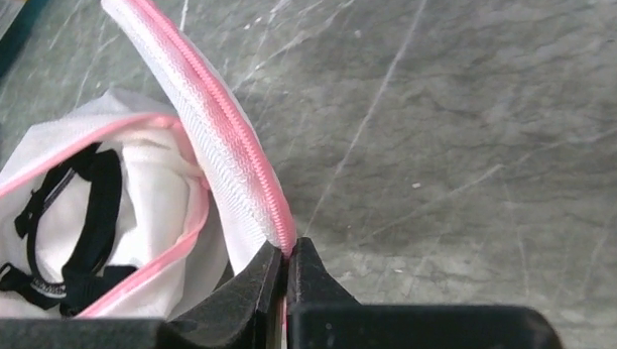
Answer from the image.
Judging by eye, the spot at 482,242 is 23.2 cm from the camera.
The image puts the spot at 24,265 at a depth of 29.0 cm.
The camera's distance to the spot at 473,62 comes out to 24.9 cm.
